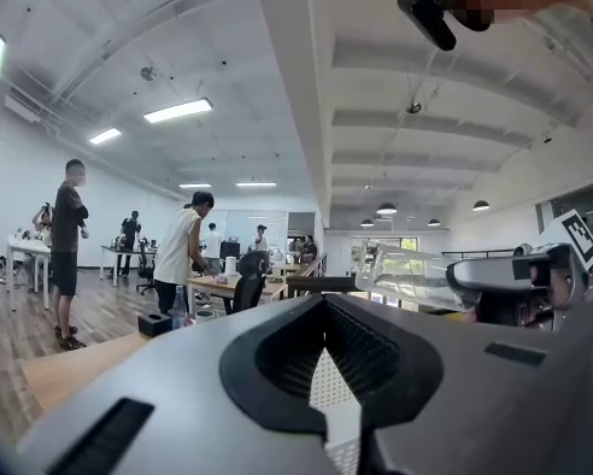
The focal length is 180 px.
Between the cup at (x=403, y=276) and pixel (x=295, y=118), the object deeper in the scene is pixel (x=295, y=118).
The estimated distance from the cup at (x=403, y=276) to pixel (x=295, y=118) is 1.39 m.
The photo places pixel (x=330, y=113) at a depth of 2.83 m.
In this image, the depth of pixel (x=475, y=213) is roughly 4.24 m.
The real-world distance between pixel (x=274, y=198) and pixel (x=375, y=93) is approximately 4.07 m.
Between pixel (x=388, y=193) and pixel (x=375, y=93), the more distant from the lens is pixel (x=388, y=193).
